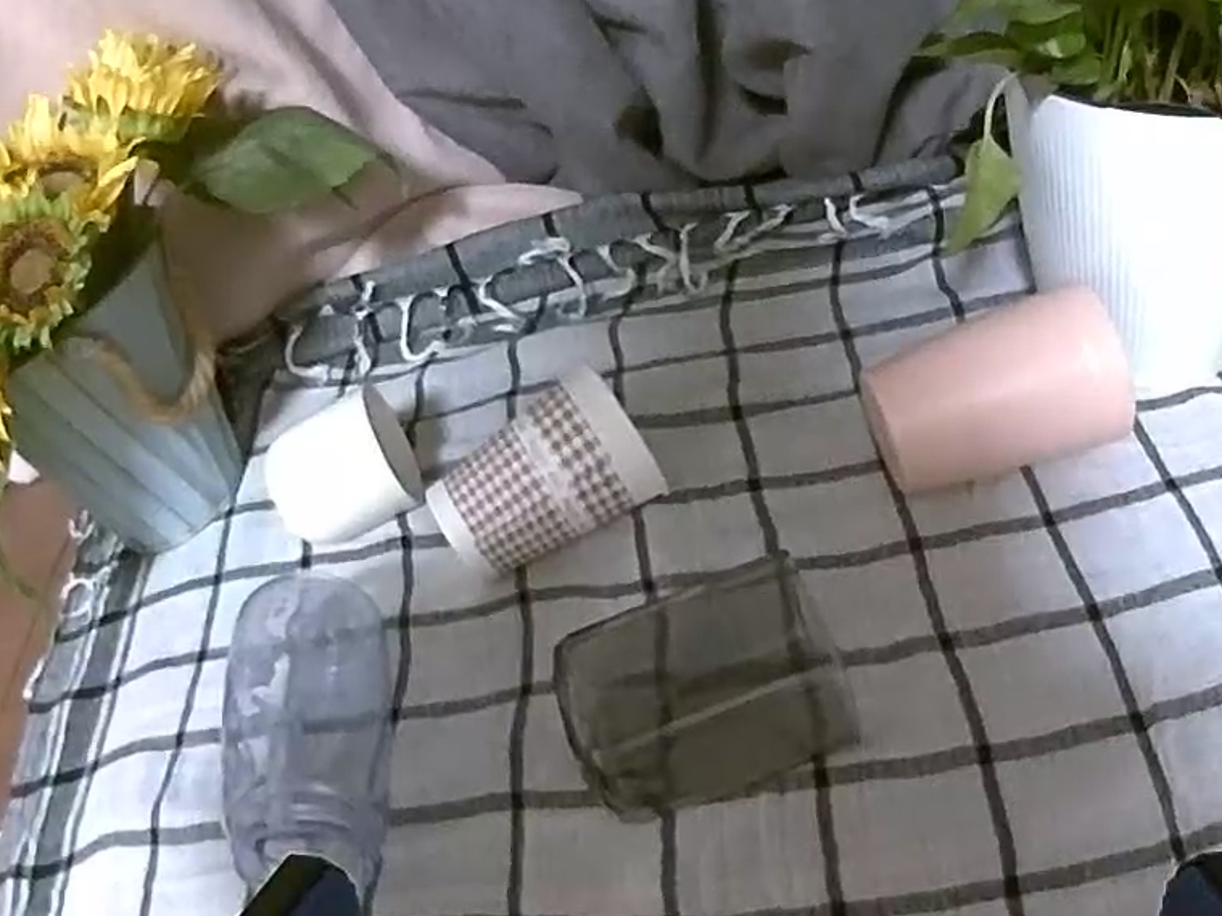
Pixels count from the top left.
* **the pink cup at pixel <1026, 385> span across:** 3 inches
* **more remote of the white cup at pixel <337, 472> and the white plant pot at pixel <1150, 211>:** The white cup
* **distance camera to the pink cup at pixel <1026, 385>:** 16 inches
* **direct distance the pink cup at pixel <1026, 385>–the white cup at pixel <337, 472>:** 13 inches
